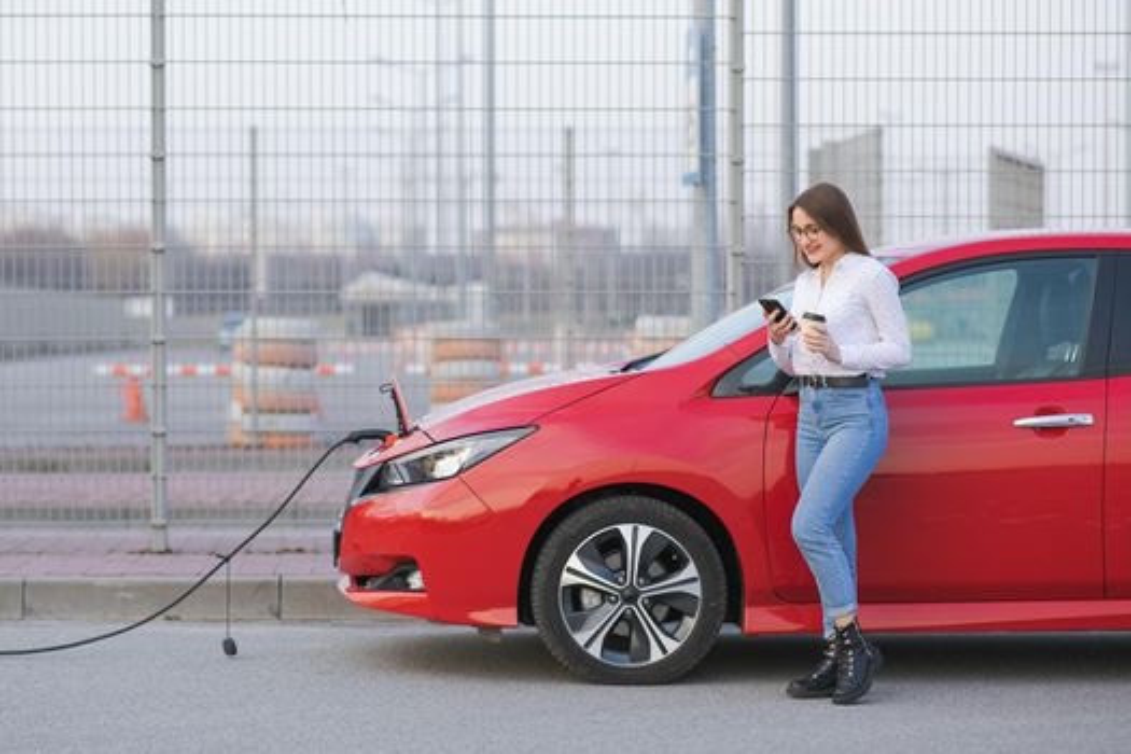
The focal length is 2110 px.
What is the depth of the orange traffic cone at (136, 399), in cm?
1075.0
